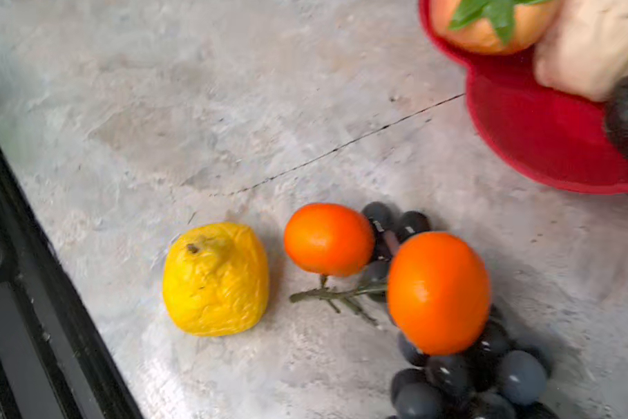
Question: Would the robot find the orange fruit @ x=439, y=288 too wide for its fingers, which open to 2 cm?
Answer: yes

Question: Is the yellow fruit @ x=213, y=285 too wide to fit between gripper fingers opened all the way to 3.8 cm?
Answer: yes

Question: Consider the orange fruit @ x=439, y=288. Is the yellow fruit @ x=213, y=285 to its right or its left in the image?
Answer: left

